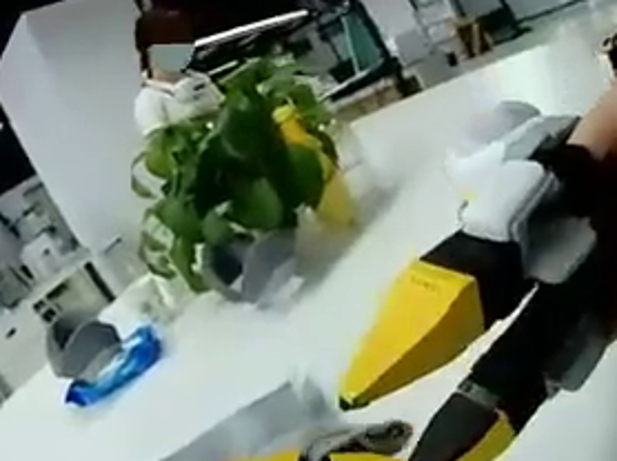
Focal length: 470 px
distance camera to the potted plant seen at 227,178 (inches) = 25.4
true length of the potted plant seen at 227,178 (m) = 0.383
